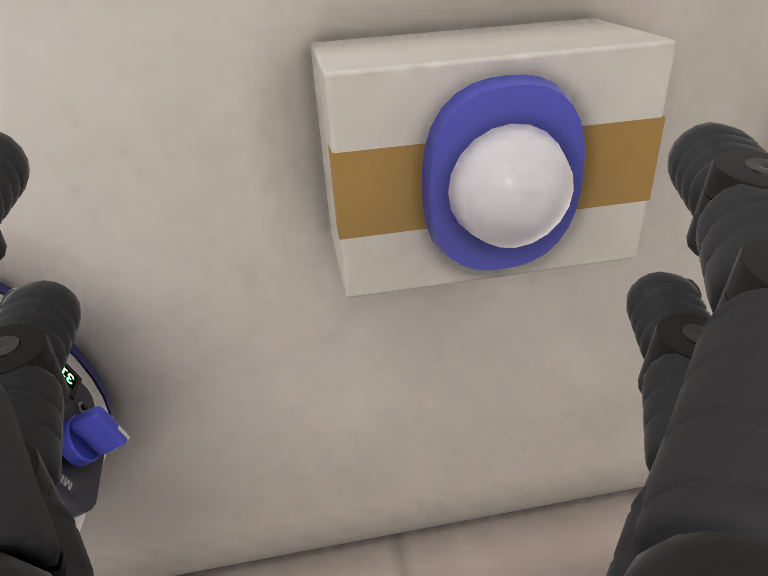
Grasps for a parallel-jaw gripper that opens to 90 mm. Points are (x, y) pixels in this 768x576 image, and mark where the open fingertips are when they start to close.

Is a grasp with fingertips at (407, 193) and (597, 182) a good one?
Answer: Yes

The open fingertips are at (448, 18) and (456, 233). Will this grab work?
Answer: No

